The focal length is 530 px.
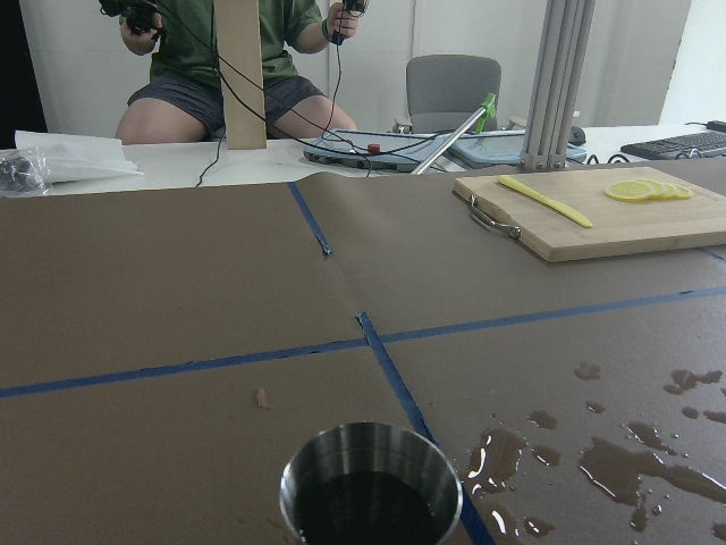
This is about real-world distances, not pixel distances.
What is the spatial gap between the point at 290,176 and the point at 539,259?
2.236 feet

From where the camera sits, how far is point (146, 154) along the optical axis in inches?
47.93

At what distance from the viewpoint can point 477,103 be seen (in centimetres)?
239.9

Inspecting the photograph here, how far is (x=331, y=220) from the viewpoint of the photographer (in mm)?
620

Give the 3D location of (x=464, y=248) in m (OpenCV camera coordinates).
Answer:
(0.107, -0.029, 0.561)

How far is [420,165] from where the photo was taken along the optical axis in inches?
42.16

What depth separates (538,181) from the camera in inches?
28.29

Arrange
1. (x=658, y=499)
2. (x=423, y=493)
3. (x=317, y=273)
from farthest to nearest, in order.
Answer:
(x=317, y=273), (x=658, y=499), (x=423, y=493)

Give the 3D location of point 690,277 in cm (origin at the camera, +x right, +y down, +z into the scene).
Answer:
(31.8, 0.2, 51.2)

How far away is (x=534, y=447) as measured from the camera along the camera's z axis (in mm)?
310

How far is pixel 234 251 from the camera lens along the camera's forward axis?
537mm

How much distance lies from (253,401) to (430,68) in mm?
2241

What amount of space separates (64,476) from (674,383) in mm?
388

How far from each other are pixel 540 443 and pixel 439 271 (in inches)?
8.76

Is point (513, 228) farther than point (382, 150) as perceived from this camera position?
No

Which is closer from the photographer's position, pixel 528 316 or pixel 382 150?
pixel 528 316

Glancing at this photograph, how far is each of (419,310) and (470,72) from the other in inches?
85.06

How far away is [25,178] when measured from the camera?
0.891 metres

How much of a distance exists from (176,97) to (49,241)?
101.7cm

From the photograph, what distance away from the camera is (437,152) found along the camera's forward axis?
1139 mm

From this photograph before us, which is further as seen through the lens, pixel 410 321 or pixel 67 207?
pixel 67 207

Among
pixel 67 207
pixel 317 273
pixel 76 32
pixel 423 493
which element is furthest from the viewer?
pixel 76 32

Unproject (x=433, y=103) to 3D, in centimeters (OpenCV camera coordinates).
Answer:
(31.6, -77.0, 236.9)
